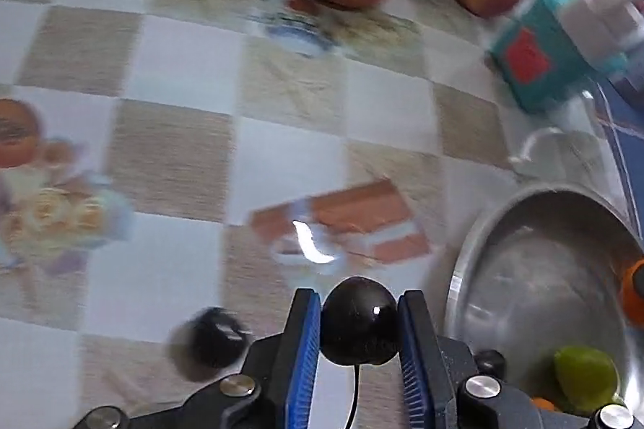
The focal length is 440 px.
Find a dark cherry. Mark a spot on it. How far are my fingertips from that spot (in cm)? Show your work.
Where the fingertips would meet: at (352, 300), depth ≈ 13.1 cm
Dark cherry: at (359, 313), depth ≈ 12.1 cm
Forward = object depth − fingertip depth = 12.1 − 13.1 = -1.0 cm
Right of the fingertips ≈ 0.2 cm
Down from the fingertips ≈ 0.1 cm
Distance = √(forward² + right² + down²) = √((-1.0)² + 0.2² + 0.1²) = 1.0 cm
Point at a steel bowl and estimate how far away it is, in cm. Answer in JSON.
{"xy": [540, 264], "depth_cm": 28.9}
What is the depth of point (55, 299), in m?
0.166
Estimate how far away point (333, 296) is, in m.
0.126
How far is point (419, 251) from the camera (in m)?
0.254
